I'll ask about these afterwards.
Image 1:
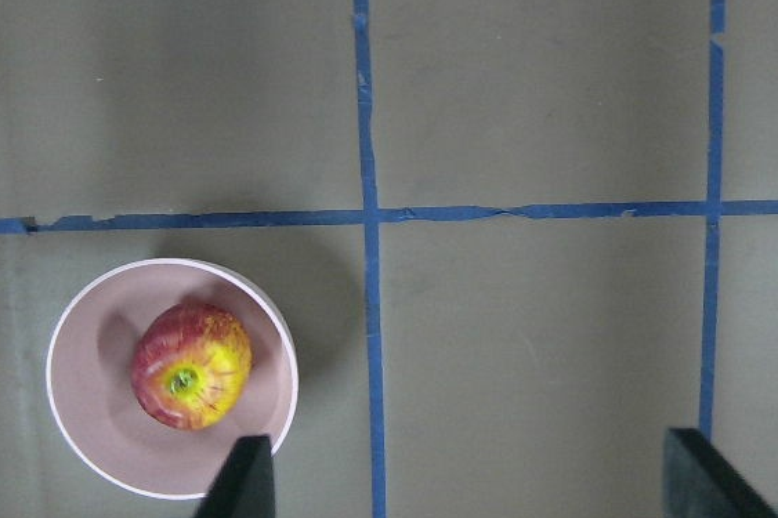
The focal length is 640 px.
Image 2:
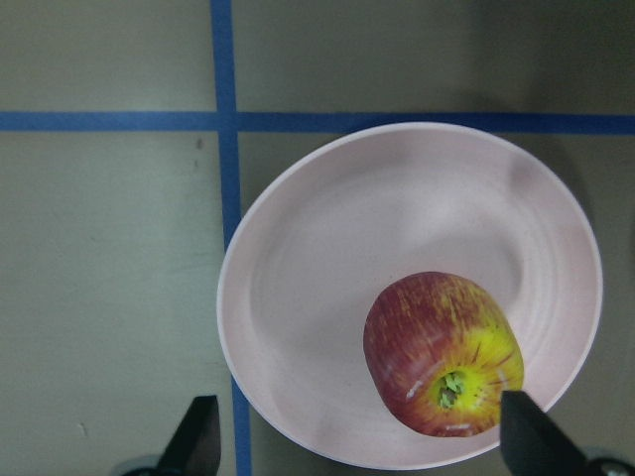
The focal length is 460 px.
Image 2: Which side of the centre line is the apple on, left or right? Right.
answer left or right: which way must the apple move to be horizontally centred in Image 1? Right.
